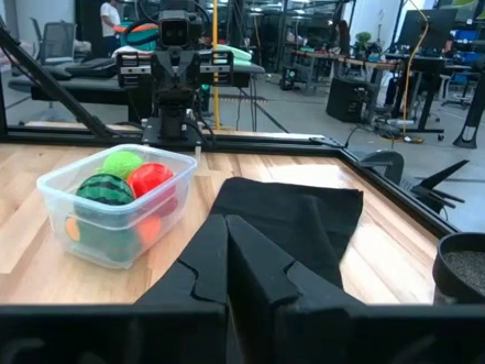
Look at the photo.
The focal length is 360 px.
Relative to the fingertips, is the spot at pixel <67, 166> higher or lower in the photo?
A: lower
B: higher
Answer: B
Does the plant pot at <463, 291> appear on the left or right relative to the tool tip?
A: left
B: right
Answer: B
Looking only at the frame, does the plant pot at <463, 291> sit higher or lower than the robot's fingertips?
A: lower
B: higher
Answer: A
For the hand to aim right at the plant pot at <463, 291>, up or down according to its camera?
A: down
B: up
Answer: A
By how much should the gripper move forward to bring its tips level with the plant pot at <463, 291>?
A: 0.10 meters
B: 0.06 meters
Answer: A
